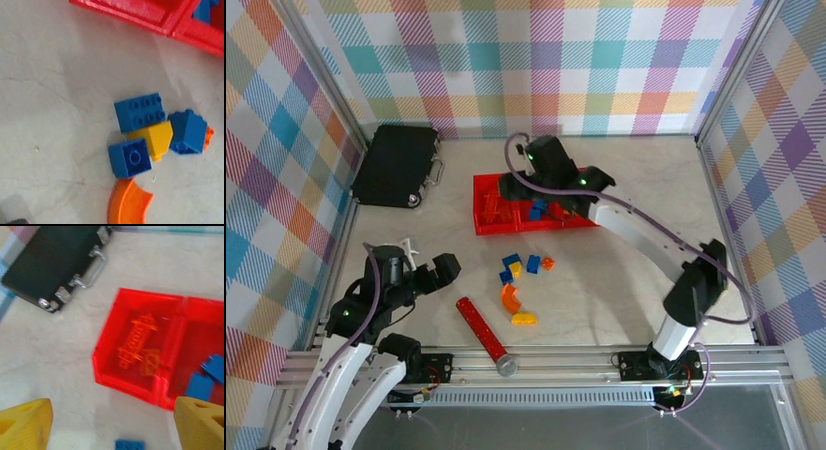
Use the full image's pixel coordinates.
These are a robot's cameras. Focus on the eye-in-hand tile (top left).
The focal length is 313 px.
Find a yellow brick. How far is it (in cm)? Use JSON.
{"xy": [155, 138], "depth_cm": 30.2}
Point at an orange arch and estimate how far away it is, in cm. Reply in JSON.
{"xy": [131, 222], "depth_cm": 29.0}
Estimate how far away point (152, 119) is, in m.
0.316
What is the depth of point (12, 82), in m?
0.261
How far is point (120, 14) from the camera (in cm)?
30.3
